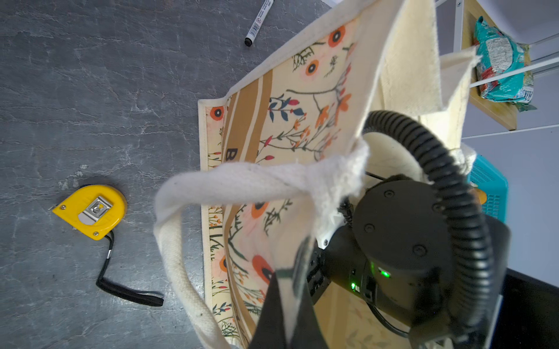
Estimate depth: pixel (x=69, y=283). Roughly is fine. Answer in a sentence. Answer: In this image, the depth of pixel (x=69, y=283) is roughly 0.25 m.
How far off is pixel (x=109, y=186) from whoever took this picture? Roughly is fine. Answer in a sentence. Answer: The estimated depth of pixel (x=109, y=186) from the camera is 0.26 m.
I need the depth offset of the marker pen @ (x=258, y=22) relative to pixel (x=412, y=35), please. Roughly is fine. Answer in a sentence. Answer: How much farther the marker pen @ (x=258, y=22) is than pixel (x=412, y=35) from the camera: 0.27 m.
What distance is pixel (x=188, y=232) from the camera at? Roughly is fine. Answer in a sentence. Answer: The picture puts pixel (x=188, y=232) at a depth of 0.31 m.
